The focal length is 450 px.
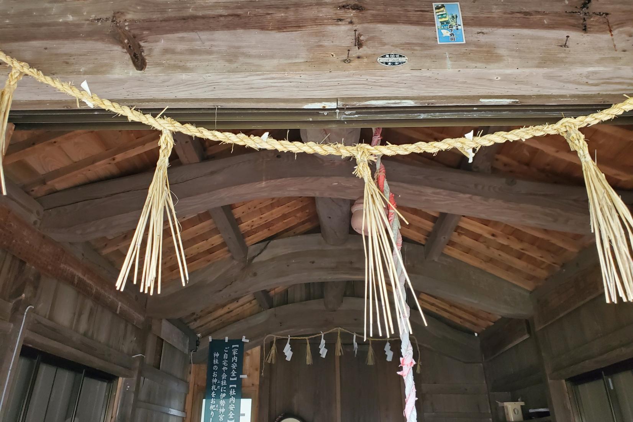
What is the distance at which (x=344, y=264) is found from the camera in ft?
13.1

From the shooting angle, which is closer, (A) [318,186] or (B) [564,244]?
(A) [318,186]

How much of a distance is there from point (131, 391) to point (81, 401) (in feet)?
1.87

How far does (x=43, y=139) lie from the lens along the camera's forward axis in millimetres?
2379

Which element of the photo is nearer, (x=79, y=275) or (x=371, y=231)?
(x=371, y=231)

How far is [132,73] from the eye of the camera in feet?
4.36

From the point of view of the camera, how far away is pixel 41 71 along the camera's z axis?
4.35 feet

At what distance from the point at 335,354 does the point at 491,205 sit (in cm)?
352

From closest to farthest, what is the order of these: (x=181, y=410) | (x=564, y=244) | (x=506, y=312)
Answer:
1. (x=564, y=244)
2. (x=506, y=312)
3. (x=181, y=410)

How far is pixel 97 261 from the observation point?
3.28 meters

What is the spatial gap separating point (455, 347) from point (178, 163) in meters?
4.06

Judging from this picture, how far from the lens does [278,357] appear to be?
5613mm

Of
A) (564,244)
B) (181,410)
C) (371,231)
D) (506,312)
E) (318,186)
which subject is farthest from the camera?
(181,410)

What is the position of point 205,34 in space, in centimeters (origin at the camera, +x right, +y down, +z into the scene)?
(-33, -53, 136)

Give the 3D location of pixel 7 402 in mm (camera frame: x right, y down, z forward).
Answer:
(-1648, 1023, 2395)

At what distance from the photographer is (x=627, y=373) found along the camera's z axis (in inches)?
116

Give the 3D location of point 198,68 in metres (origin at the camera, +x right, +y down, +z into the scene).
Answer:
(-0.35, -0.42, 1.33)

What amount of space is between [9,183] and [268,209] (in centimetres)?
191

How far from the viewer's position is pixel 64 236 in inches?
108

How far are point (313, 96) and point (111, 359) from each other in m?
3.00

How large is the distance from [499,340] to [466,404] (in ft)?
3.33

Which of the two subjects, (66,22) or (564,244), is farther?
(564,244)

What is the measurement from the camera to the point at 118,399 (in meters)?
3.64
